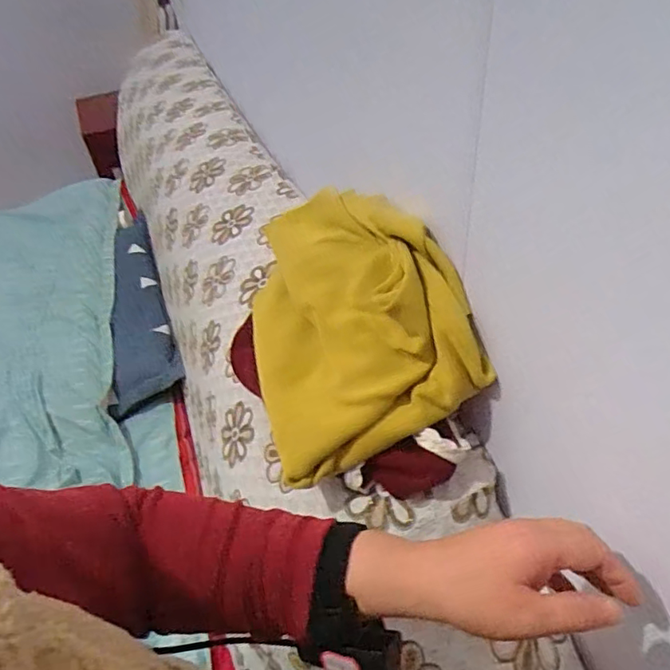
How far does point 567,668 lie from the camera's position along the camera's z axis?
47.6 centimetres

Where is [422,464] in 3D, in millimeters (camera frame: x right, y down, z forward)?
(82, 121, 513)

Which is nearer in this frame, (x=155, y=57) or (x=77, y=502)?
(x=77, y=502)

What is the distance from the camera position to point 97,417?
3.786ft

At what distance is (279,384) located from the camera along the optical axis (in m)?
0.58

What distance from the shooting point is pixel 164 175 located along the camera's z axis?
1186 mm

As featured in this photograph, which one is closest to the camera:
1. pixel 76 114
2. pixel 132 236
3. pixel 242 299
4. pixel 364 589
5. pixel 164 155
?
pixel 364 589

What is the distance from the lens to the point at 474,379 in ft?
1.63

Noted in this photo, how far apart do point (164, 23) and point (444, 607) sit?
2346 mm

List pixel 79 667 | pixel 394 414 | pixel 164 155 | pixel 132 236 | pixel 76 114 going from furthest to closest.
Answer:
1. pixel 76 114
2. pixel 132 236
3. pixel 164 155
4. pixel 394 414
5. pixel 79 667

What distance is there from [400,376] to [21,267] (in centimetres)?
155.2

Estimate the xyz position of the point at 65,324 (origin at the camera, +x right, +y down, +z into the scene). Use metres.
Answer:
(-0.644, -0.026, 1.311)

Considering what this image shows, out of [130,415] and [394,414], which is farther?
[130,415]

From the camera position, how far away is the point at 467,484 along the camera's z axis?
52.2 cm

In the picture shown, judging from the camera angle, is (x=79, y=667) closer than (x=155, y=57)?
Yes

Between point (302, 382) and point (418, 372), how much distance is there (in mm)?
122

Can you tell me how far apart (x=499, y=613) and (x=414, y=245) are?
31.5 cm

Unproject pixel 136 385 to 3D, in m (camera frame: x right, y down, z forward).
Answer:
(-0.436, 0.111, 1.206)

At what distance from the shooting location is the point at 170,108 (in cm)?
132.9

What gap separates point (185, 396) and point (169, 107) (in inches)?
28.05

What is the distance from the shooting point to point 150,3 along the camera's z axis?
2.05 metres

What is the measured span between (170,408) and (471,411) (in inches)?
31.49

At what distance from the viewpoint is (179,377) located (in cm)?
116.4
